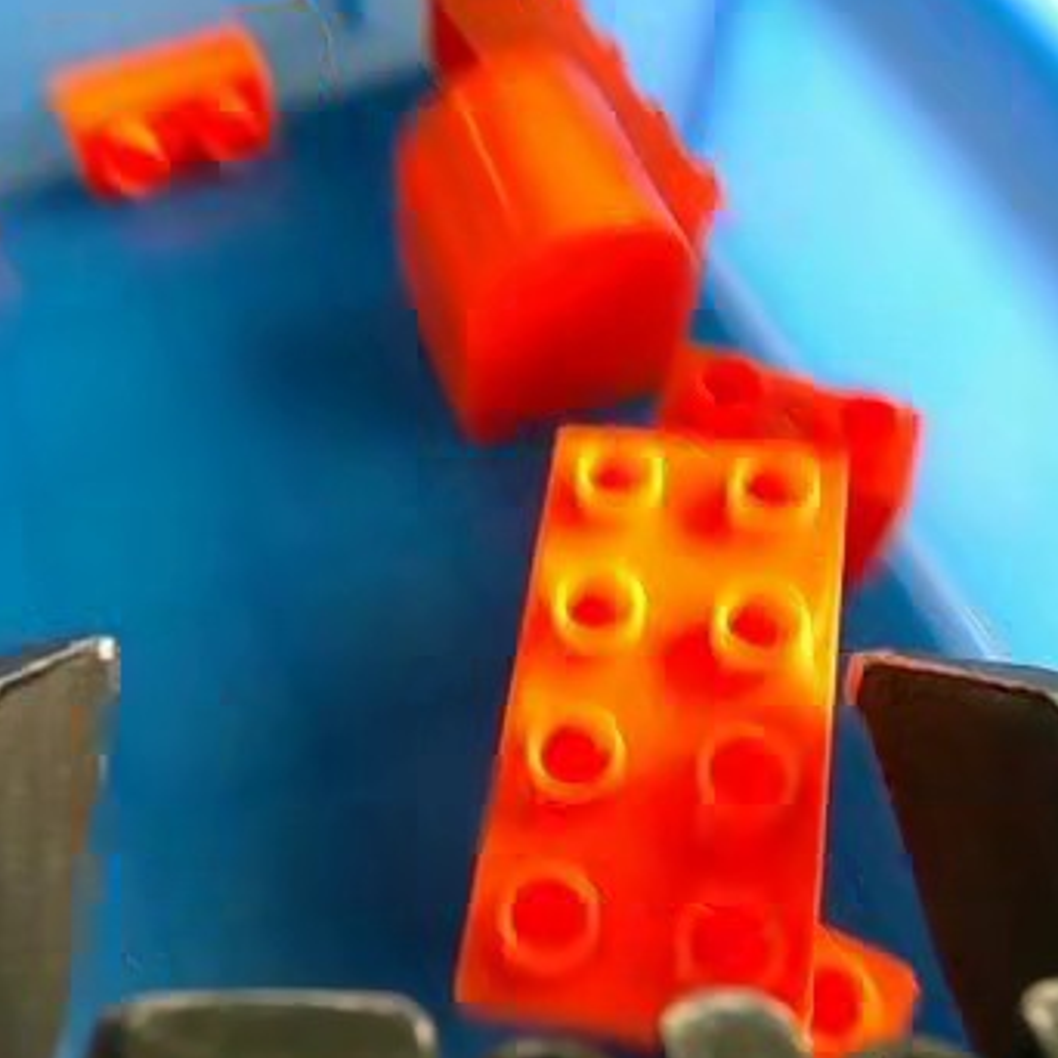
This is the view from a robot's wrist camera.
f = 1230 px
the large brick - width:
1.1 inches
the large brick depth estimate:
4.2 inches
